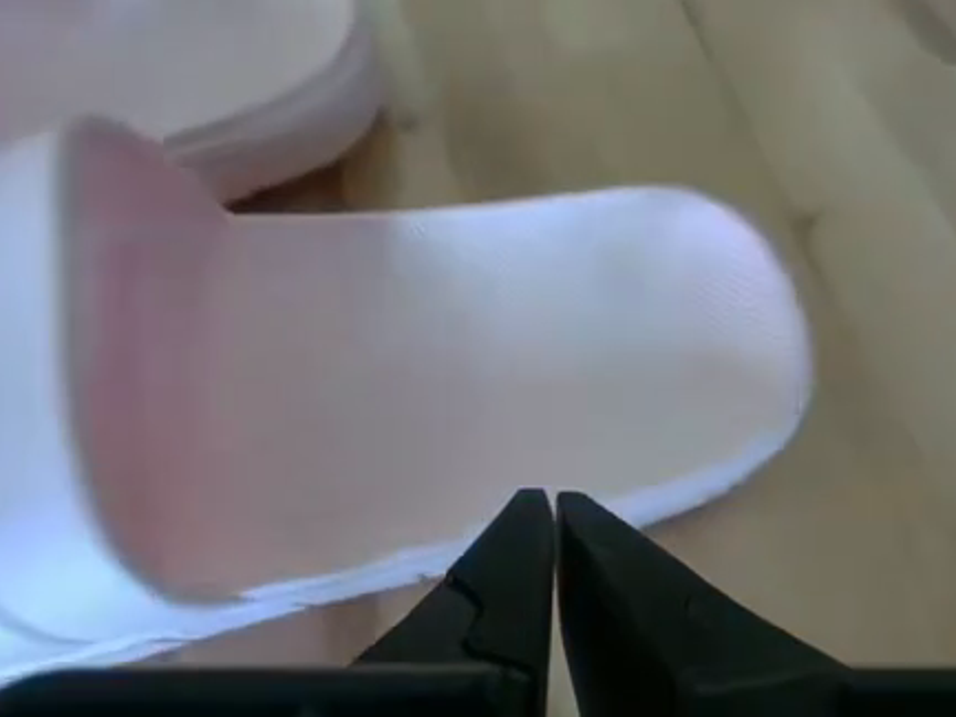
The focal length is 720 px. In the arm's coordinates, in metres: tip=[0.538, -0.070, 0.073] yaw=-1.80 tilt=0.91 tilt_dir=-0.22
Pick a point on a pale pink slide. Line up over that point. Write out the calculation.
Pale pink slide: pixel (71, 490)
Where the gripper would land: (537, 610)
Offset right in the image ≈ -0.075 m
Offset up in the image ≈ 0.003 m
Image right, in the arm's axes = (cos(yaw), sin(yaw)) = (cos(-1.80), sin(-1.80)) = (-0.227, -0.974)
Image up, in the arm's axes = (-sin(yaw), cos(yaw)) = (0.974, -0.227)
Move = offset right × image right + offset up × image up = -0.075 × (-0.227, -0.974) + 0.003 × (0.974, -0.227) = (0.020, 0.072) m
New position = tip + move = (0.538, -0.070) + (0.020, 0.072) = (0.558, 0.002) m
Length of the move = √(0.020² + 0.072²) = 0.075 m
Already lined up (within 0.02 m)? 0.075 ≥ 0.02, so no
